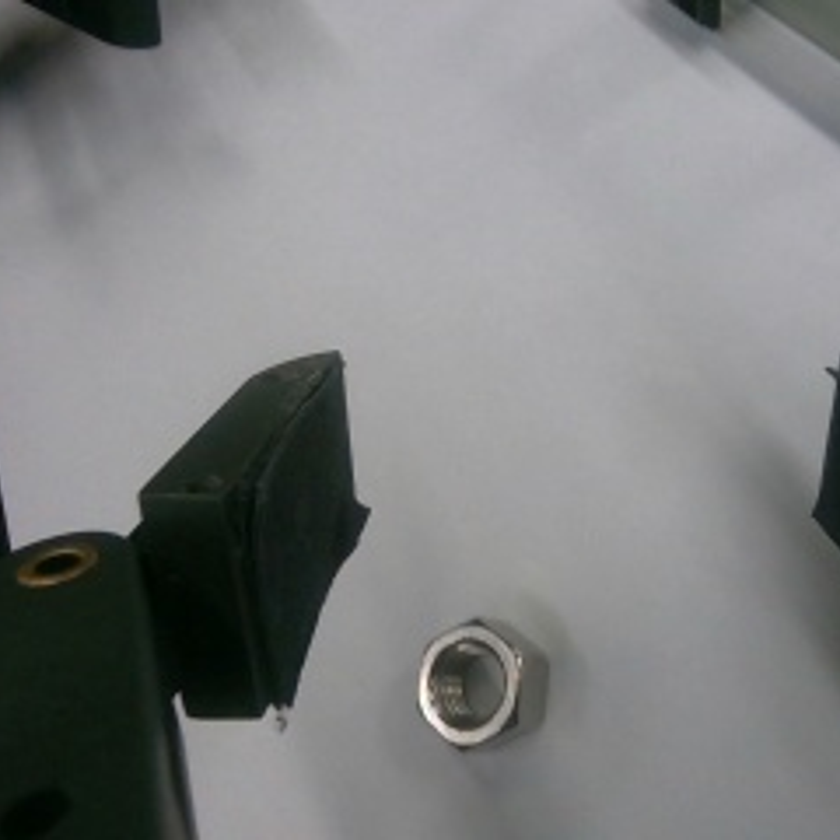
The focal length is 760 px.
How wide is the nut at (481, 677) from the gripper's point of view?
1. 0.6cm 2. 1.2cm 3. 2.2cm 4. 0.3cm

3

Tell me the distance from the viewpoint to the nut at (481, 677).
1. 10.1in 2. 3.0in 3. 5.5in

3

